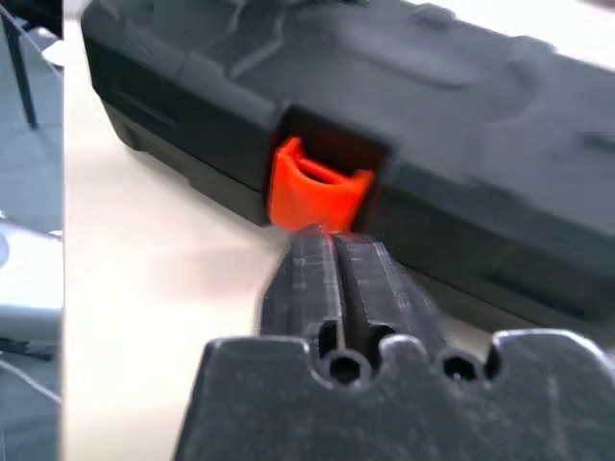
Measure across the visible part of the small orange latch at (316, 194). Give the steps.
Physical span ≈ 3.0 cm
Edges: (272, 174), (355, 212)
Span in pixels = √((355 − 272)² + (212 − 174)²) = 91 px
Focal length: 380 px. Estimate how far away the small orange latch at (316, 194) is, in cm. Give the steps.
Depth = focal length × physical span / span in pixels = 380 × 3.0 / 91 = 12.5 cm
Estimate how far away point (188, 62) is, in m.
0.126
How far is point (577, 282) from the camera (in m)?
0.106
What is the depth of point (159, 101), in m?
0.138
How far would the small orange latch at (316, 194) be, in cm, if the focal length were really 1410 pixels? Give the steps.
Depth = focal length × physical span / span in pixels = 1410 × 3.0 / 91 = 46.5 cm
